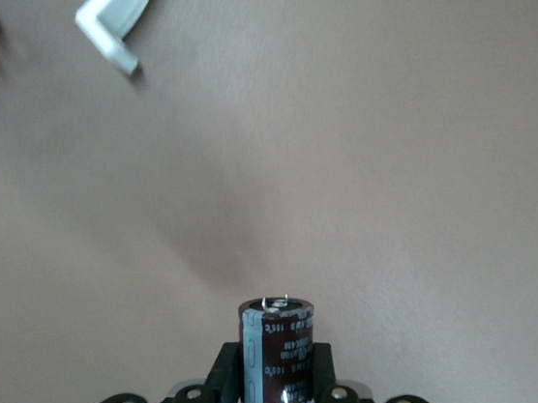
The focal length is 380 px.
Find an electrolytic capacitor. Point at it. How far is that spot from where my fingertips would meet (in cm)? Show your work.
Where the fingertips would meet: at (275, 377), depth ≈ 16.4 cm
Electrolytic capacitor: at (275, 365), depth ≈ 13.6 cm
Ahead = object depth − fingertip depth = 13.6 − 16.4 = -2.8 cm
Right of the fingertips ≈ 0.2 cm
Down from the fingertips ≈ -1.5 cm
Straight-line distance = √(ahead² + right² + down²) = √((-2.8)² + 0.2² + (-1.5)²) = 3.2 cm
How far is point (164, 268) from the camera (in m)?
0.23
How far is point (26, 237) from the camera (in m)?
0.22
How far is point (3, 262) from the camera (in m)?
0.22
